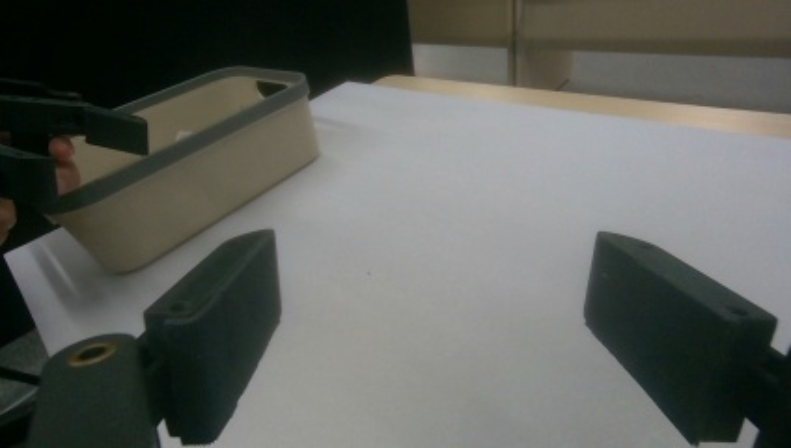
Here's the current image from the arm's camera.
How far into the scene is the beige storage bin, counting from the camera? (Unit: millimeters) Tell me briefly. It's about 370 mm away.
